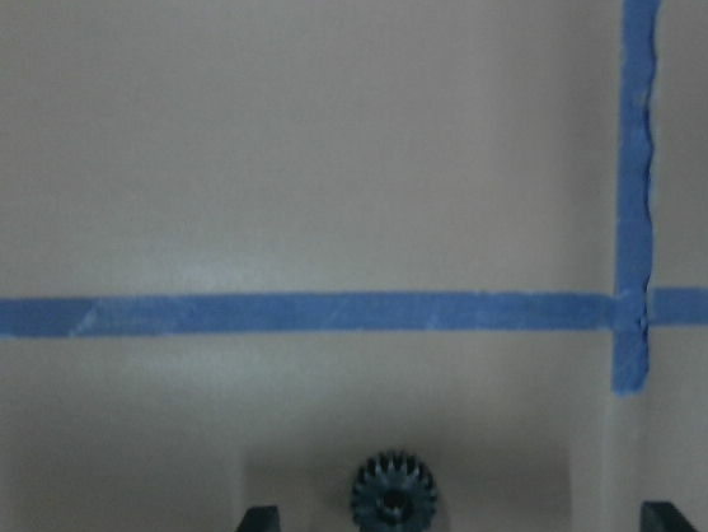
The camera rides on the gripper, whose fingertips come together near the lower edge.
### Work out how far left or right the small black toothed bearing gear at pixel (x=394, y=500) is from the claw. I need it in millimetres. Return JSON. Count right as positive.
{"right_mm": -16}

